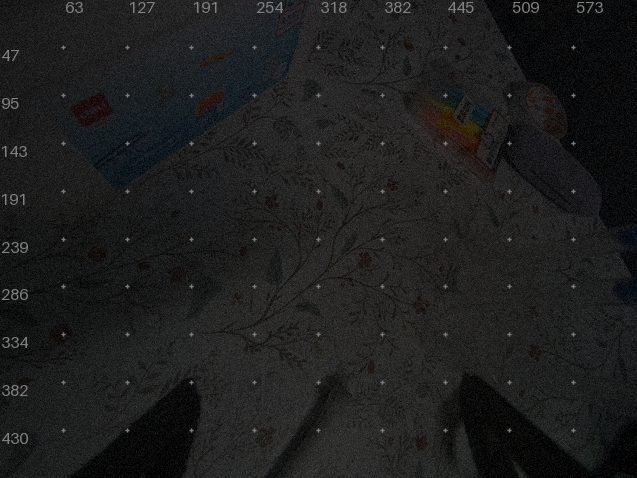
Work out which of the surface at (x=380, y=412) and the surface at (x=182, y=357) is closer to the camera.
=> surface at (x=182, y=357)
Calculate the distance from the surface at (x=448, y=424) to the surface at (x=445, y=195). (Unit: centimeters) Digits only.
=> 22.9
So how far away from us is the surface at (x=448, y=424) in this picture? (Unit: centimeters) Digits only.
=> 25.5
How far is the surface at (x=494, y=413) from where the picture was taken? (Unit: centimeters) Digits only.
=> 7.5
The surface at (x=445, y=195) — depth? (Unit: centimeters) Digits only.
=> 32.0
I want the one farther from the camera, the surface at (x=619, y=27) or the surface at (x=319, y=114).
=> surface at (x=619, y=27)
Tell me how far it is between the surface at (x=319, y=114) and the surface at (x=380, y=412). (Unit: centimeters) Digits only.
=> 28.3
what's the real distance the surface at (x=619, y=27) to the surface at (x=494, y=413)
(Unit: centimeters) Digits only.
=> 58.8
